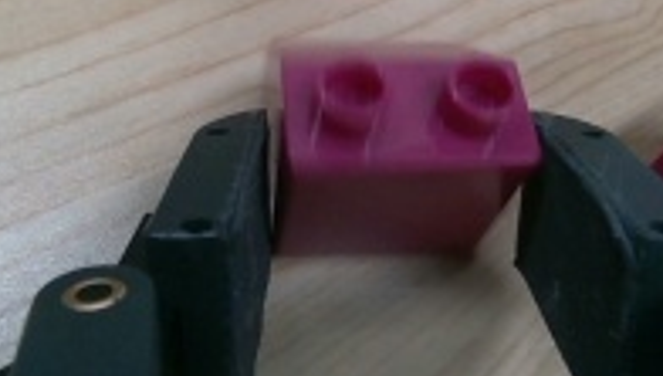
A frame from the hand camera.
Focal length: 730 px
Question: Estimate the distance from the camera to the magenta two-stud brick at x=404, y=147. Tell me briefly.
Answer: Estimated at 84 mm.

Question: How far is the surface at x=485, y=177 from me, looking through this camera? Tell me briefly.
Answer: 87 mm.

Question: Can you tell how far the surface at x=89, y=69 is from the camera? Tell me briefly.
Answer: About 121 mm from the camera.

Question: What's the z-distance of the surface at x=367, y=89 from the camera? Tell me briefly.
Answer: Around 86 mm.

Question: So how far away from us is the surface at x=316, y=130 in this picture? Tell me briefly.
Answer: The depth is 84 mm.

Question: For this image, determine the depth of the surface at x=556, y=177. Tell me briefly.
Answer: Somewhere near 85 mm.

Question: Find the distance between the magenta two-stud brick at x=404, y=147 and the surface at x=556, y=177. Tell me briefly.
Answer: They're about 18 mm apart.

